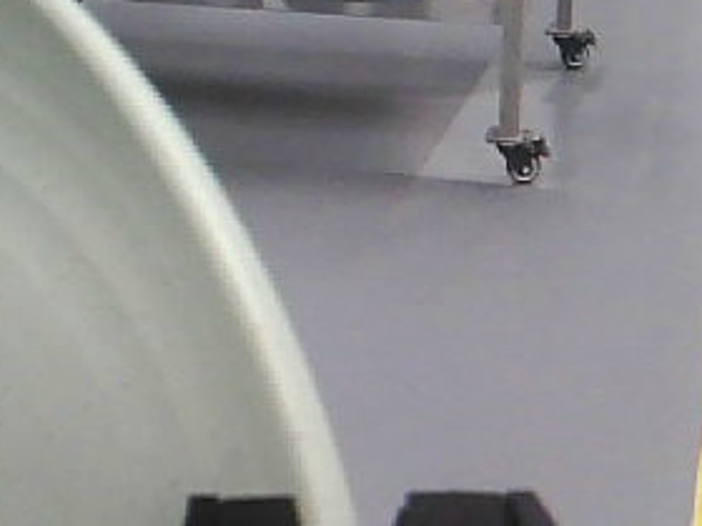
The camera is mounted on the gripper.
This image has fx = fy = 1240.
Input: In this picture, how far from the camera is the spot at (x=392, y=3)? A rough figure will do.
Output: 8ft
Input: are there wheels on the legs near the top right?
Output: yes, there are
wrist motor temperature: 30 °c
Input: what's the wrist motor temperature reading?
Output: 30 °c
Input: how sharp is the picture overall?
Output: pretty soft and a bit grainy
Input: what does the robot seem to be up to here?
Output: it's hard to tell, but the gripper seems to be close to a big pale round object, maybe to handle it.
